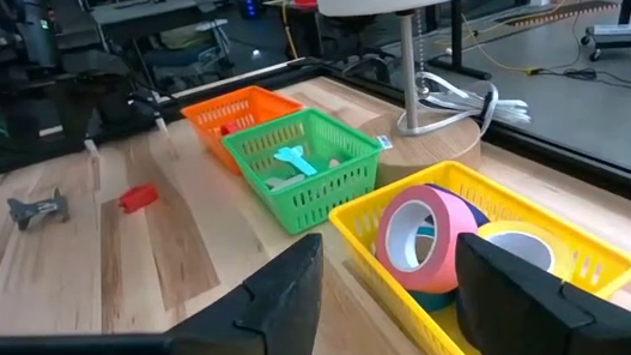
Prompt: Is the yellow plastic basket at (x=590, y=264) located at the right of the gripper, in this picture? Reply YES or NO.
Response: YES

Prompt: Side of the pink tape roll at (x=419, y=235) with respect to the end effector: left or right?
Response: right

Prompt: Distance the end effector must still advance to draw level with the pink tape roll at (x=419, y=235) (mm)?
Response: 136

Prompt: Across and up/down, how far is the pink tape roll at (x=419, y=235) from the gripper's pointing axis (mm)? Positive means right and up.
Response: 30, -70

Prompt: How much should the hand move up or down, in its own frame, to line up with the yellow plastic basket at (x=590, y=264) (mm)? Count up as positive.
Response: -64

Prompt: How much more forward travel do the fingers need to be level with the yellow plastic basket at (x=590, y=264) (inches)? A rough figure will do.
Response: 4

